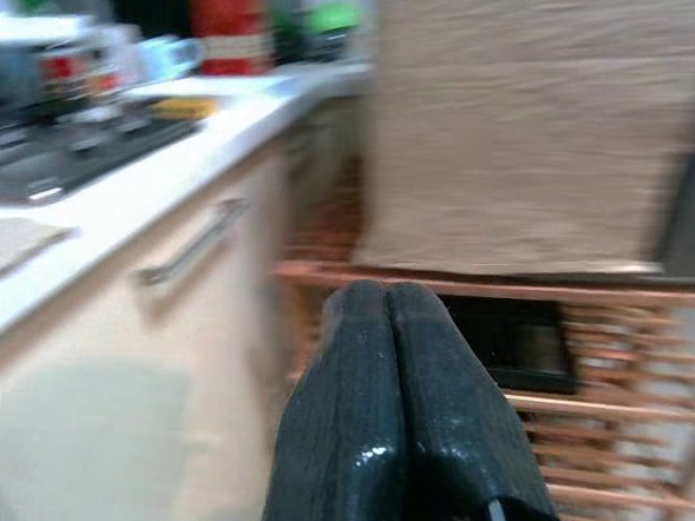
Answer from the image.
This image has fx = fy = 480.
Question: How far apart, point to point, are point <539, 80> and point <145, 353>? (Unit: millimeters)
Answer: 476

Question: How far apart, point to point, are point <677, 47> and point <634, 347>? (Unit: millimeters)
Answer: 485

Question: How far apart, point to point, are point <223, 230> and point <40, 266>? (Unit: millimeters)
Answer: 291

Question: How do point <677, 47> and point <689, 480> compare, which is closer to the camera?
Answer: point <677, 47>

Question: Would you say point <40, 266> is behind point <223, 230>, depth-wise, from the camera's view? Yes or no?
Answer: No

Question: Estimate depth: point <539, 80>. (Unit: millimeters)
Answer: 455

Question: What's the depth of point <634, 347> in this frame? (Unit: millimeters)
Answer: 749

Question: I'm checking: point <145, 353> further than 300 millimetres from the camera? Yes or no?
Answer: Yes

